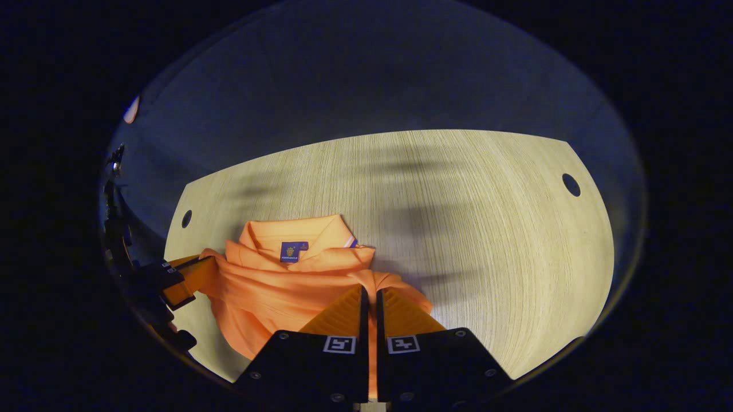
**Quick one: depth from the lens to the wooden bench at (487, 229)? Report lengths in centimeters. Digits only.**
18.7

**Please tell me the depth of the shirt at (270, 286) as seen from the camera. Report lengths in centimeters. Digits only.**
17.7

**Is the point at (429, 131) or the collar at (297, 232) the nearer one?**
collar at (297, 232)

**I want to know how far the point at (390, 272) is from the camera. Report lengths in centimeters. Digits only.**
18.6

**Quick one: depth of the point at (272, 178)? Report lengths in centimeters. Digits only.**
29.2

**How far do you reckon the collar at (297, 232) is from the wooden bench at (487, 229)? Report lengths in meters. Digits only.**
0.237

